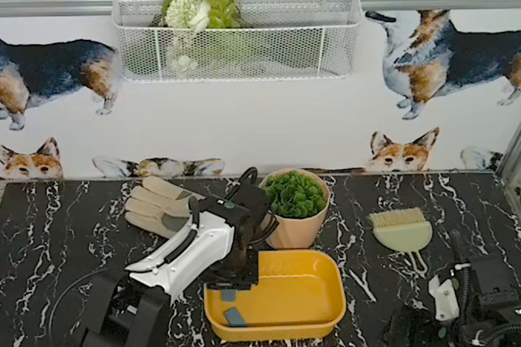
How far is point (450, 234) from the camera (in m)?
1.134
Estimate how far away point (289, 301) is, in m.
1.040
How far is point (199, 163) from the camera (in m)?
1.251
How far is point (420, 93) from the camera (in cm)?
112.6
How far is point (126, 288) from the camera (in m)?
0.650
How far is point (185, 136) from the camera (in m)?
1.208
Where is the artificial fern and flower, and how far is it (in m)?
(202, 9), 0.833 m
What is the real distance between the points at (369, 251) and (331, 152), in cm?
25.5
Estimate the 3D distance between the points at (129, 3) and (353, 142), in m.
0.564
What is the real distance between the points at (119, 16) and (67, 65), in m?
0.173
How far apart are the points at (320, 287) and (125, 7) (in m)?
0.606
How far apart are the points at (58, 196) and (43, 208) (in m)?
0.044
